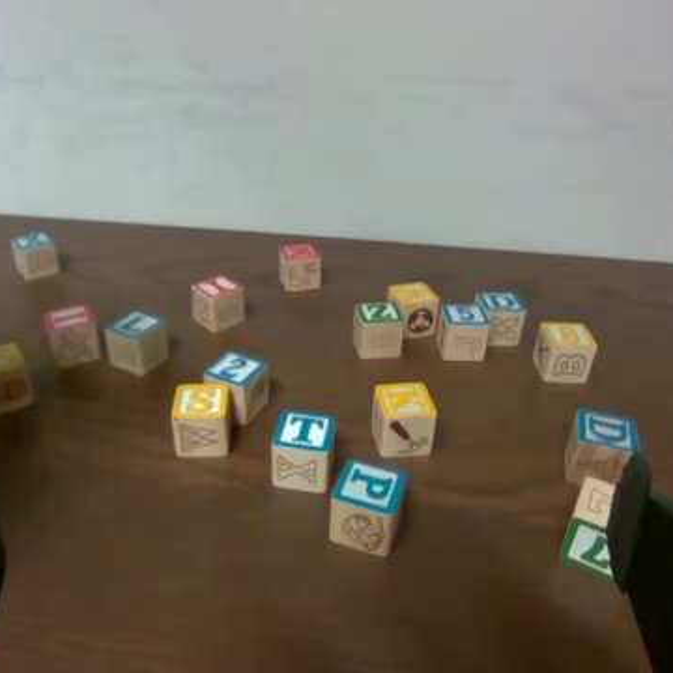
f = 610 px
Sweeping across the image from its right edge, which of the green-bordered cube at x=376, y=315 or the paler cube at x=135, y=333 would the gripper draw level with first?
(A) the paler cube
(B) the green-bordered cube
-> B
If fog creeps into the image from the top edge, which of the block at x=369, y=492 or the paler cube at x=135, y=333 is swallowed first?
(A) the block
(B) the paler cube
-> B
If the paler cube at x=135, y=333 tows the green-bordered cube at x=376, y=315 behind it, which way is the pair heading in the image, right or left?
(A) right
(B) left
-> B
